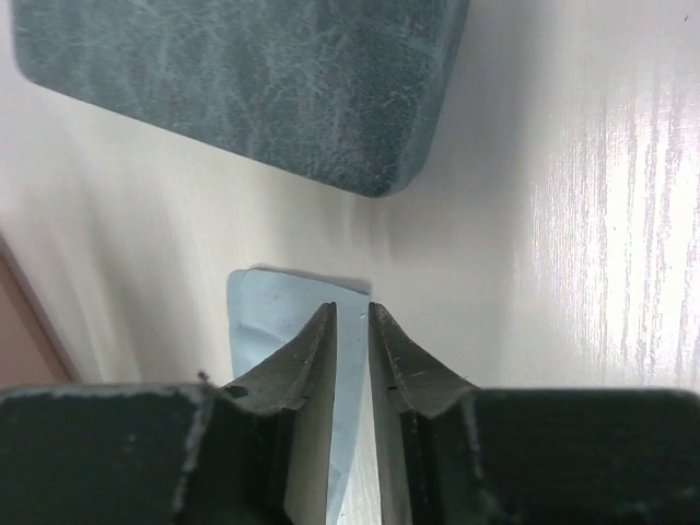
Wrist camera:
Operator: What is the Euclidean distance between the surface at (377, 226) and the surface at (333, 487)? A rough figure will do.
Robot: About 5 inches
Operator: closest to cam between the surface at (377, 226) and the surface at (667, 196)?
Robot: The surface at (667, 196)
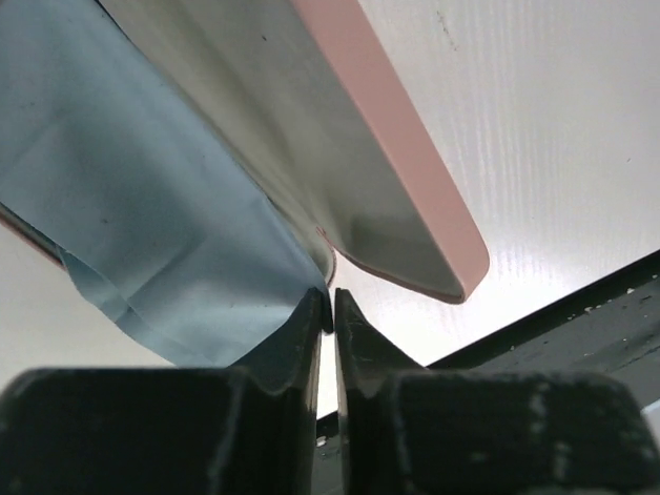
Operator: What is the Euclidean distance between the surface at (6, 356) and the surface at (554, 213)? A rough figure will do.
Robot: About 10 inches
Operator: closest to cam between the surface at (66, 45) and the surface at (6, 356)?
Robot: The surface at (66, 45)
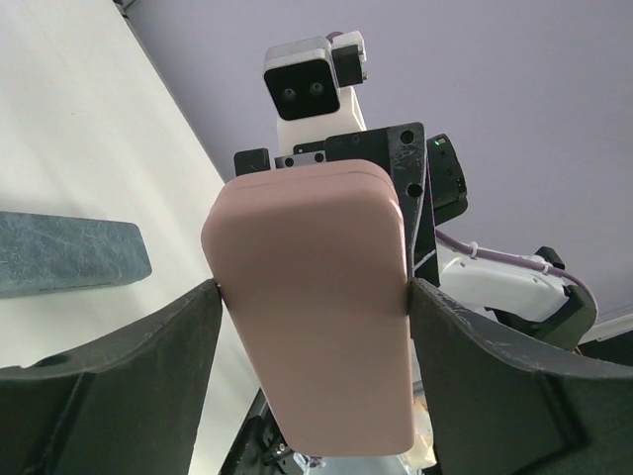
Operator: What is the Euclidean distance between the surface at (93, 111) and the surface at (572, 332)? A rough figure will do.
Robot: About 26 inches
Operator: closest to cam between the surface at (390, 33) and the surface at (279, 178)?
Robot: The surface at (279, 178)
